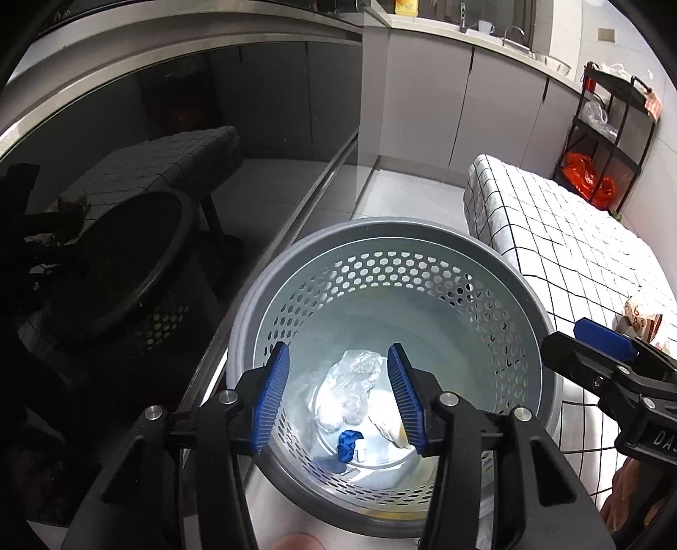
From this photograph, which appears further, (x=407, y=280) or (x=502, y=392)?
(x=407, y=280)

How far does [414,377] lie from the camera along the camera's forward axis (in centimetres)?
8.8

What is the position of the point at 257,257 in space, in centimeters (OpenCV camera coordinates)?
(-10.3, -3.3, 31.4)

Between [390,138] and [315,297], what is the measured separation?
110.3cm

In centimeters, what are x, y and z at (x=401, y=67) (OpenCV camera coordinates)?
(26.2, -90.9, 79.1)

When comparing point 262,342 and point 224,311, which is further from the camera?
point 224,311

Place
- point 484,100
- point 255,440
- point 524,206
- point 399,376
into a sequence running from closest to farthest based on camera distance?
point 255,440 → point 399,376 → point 524,206 → point 484,100

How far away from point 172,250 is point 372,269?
0.660 feet

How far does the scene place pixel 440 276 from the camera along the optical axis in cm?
27.3

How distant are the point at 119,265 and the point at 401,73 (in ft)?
3.895

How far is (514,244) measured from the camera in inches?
10.67

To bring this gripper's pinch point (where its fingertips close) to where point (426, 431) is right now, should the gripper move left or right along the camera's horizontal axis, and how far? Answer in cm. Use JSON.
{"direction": "right", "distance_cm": 2.6}

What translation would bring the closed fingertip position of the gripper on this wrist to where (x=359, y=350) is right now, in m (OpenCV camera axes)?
(0.030, 0.068, 0.257)

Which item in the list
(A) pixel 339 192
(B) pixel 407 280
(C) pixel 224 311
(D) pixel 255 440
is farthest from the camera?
(A) pixel 339 192

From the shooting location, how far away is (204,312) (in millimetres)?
234

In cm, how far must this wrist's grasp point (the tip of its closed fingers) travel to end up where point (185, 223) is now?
15.8

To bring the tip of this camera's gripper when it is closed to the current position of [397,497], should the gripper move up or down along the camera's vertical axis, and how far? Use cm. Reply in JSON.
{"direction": "down", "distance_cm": 12.5}

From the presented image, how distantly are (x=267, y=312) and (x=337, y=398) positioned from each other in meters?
0.221

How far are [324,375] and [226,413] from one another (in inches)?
12.81

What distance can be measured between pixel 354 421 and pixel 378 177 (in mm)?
1104

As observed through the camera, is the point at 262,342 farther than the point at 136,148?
Yes

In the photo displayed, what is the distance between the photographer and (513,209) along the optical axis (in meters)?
0.317

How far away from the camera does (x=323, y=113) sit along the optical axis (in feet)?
1.235

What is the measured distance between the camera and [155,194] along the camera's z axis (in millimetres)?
141

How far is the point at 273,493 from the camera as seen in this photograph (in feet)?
1.049

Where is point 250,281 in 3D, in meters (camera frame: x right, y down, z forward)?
(-0.110, -0.003, 0.310)

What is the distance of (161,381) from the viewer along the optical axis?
0.180m
